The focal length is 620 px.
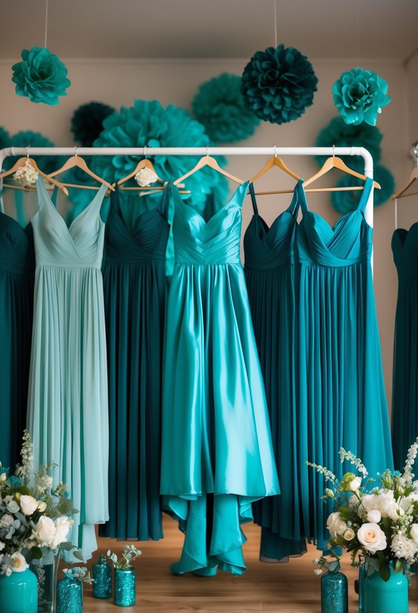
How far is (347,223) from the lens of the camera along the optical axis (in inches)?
98.4

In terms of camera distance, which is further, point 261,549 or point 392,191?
point 392,191

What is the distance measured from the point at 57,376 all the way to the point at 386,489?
4.18 feet

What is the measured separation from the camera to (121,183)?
2.62m

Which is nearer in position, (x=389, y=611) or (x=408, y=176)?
(x=389, y=611)

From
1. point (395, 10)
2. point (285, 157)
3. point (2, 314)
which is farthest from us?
point (285, 157)

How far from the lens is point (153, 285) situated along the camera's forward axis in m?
2.55

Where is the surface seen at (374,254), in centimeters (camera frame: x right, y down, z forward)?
(99, -31, 373)

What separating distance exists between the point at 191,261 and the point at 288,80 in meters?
0.94

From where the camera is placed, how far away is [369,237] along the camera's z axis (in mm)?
2512

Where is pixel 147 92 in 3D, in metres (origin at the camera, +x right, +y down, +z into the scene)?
(-0.37, -1.29, 3.74)

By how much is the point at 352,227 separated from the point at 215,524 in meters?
1.27

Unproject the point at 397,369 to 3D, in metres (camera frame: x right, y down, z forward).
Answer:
(0.80, 0.27, 2.66)

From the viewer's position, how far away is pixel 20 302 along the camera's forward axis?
2.60 m

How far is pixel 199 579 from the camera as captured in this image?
2.52 metres

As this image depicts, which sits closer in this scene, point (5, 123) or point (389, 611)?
point (389, 611)

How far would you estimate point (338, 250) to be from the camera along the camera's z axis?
2529mm

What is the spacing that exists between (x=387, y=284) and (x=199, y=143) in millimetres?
1420

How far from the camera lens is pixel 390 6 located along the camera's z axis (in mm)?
3127

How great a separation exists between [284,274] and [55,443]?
112cm

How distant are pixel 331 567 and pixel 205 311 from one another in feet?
3.43

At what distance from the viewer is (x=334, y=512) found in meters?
2.16

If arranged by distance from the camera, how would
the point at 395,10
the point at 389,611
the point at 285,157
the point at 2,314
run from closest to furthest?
the point at 389,611 < the point at 2,314 < the point at 395,10 < the point at 285,157
